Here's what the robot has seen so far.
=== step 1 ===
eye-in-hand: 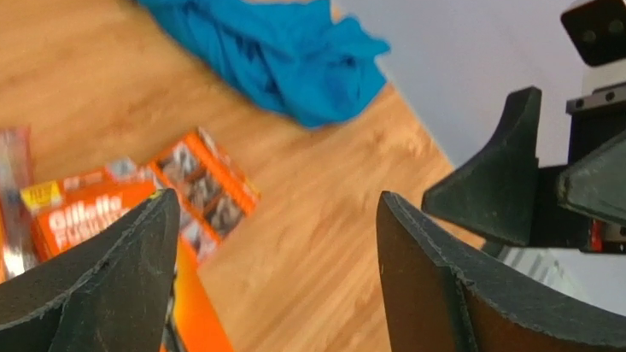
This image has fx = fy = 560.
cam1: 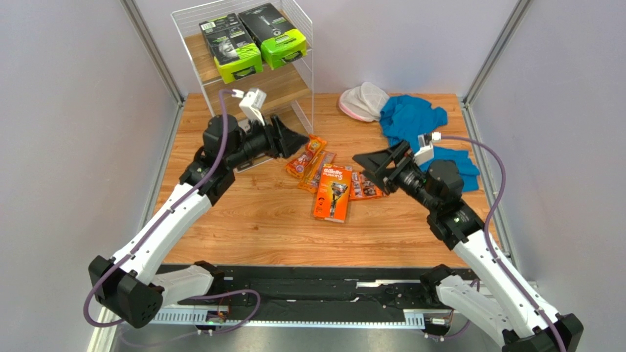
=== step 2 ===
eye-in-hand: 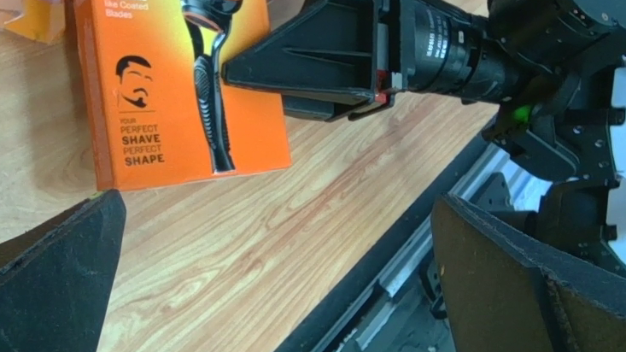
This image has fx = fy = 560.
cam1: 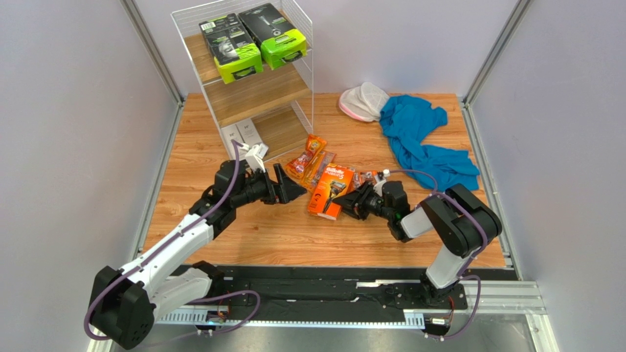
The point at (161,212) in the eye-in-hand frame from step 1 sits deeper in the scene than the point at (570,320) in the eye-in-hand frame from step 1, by 2.2 inches.
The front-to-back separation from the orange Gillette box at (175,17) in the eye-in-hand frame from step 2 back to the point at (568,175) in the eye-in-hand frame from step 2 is 3.7 inches.
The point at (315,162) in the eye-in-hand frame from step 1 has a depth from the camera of 25.9 inches.
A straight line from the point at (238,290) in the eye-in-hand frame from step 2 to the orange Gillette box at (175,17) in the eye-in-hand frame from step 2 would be 7.0 inches long.
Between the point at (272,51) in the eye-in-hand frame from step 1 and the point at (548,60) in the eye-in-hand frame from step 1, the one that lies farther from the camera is the point at (548,60) in the eye-in-hand frame from step 1.
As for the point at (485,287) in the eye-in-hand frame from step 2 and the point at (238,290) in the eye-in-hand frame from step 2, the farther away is the point at (238,290) in the eye-in-hand frame from step 2.
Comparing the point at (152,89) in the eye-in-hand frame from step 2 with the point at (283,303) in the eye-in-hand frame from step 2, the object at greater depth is the point at (283,303) in the eye-in-hand frame from step 2.
